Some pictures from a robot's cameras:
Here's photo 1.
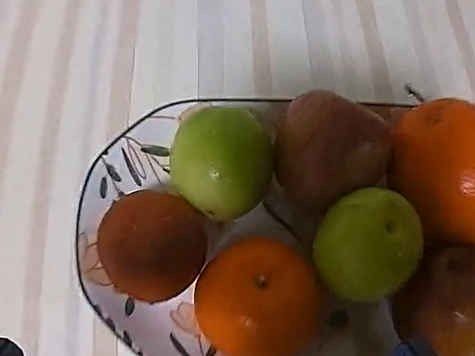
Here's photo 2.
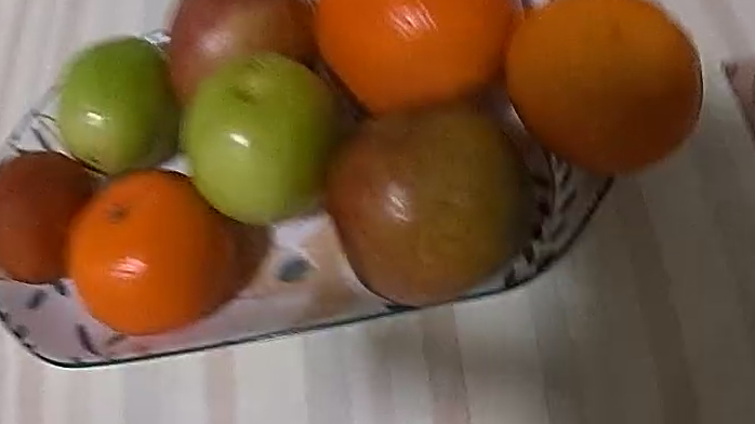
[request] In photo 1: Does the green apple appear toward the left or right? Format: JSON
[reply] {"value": "right"}
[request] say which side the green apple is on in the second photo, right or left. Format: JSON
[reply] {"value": "left"}
